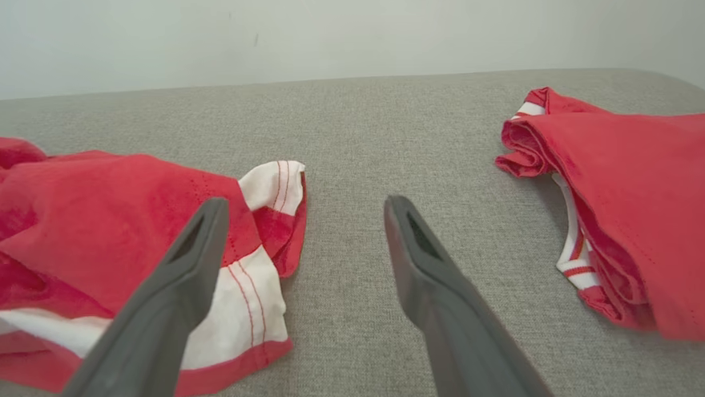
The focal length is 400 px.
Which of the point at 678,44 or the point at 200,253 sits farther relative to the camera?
the point at 678,44

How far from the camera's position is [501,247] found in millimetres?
216

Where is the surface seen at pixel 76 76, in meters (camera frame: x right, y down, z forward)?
(-0.459, -0.204, 0.603)

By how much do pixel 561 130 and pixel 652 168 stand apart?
49mm

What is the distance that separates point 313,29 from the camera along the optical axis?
0.561 metres

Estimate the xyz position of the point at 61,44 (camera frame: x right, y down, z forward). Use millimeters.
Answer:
(-463, -246, 572)

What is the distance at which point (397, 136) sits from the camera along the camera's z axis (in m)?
0.302

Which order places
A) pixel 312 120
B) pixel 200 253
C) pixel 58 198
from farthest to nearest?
pixel 312 120
pixel 58 198
pixel 200 253

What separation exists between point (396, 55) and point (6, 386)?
0.563 meters

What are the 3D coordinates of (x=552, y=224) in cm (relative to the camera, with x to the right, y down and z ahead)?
(11.1, 1.5, 22.7)

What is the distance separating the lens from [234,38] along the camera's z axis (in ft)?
1.867

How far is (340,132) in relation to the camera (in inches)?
12.18

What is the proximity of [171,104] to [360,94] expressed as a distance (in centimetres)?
19.0

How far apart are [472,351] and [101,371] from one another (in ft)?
0.199

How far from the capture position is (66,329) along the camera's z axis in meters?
0.144

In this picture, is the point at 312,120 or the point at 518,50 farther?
the point at 518,50

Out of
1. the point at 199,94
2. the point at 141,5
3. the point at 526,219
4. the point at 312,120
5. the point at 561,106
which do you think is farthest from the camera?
the point at 141,5

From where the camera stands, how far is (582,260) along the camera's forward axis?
199 millimetres

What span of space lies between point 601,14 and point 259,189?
0.569 metres

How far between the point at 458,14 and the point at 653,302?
490 millimetres

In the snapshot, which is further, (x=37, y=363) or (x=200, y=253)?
(x=37, y=363)

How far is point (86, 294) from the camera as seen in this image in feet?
0.504

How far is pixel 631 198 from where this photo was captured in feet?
0.636
